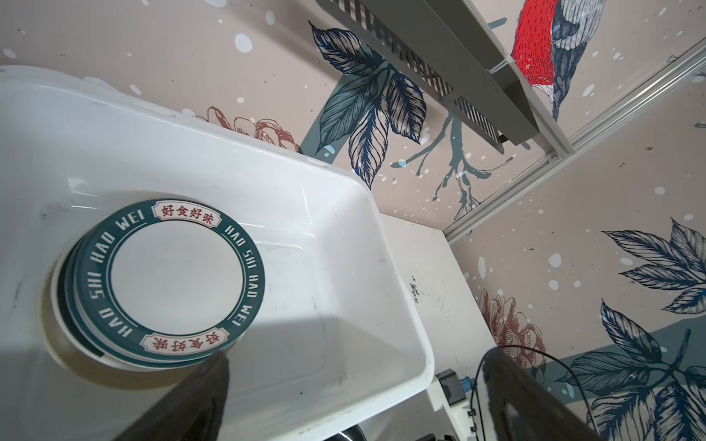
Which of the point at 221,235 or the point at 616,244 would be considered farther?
the point at 616,244

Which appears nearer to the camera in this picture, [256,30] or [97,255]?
[97,255]

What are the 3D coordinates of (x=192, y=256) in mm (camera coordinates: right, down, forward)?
(-193, 40, 319)

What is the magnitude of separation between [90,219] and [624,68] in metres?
1.00

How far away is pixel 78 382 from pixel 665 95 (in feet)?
3.64

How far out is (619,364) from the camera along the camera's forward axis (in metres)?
0.59

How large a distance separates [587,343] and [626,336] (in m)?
0.07

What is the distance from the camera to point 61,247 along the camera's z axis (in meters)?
0.28

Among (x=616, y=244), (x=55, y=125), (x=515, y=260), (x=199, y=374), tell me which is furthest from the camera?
(x=515, y=260)

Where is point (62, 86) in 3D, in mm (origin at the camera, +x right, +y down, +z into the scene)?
(-257, -111, 230)

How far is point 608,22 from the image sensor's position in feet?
1.57

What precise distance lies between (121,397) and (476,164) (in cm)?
78.8

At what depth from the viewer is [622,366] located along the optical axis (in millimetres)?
584

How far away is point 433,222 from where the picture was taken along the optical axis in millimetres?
900

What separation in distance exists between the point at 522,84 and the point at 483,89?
0.712ft

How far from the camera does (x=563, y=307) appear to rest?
680 millimetres

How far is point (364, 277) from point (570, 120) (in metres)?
0.67

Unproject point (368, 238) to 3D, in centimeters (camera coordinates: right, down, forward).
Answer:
(2.6, 2.7, 43.1)

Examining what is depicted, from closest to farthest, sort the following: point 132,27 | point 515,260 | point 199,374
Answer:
point 199,374 < point 132,27 < point 515,260

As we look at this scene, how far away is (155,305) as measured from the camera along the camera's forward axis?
0.27m

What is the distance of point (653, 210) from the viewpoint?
57.8 centimetres

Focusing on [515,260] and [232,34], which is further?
[515,260]

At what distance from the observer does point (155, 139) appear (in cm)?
29.0
